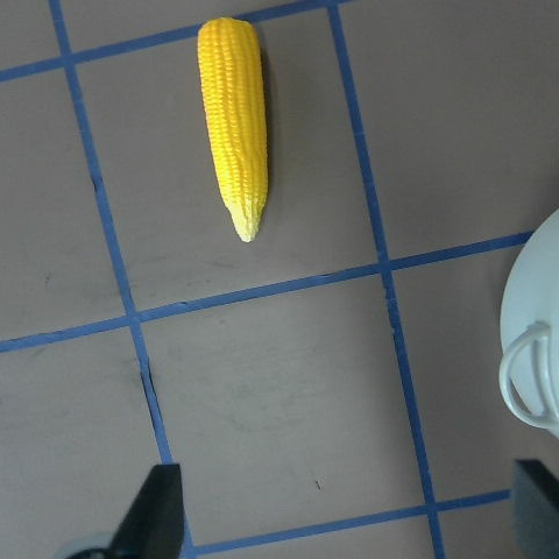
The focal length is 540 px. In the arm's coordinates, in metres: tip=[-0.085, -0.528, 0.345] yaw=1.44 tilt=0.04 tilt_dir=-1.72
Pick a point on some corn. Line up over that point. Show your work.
Corn: pixel (228, 41)
Spot straight below the gripper: (326, 304)
Error right in the image ≈ -0.080 m
Error up in the image ≈ 0.222 m
Image right, in the arm's axes = (cos(yaw), sin(yaw)) = (cos(1.44), sin(1.44)) = (0.130, 0.991)
Image up, in the arm's axes = (-sin(yaw), cos(yaw)) = (-0.991, 0.130)
Move = error right * image right + error up * image up = -0.080 * (0.130, 0.991) + 0.222 * (-0.991, 0.130) = (-0.230, -0.050) m
Goal = tip + move = (-0.085, -0.528) + (-0.230, -0.050) = (-0.315, -0.578) m
Distance to move = sqrt((-0.230)^2 + (-0.050)^2) = 0.235 m
Lined up to begin with (within 0.02 m)? 0.235 >= 0.02, so no
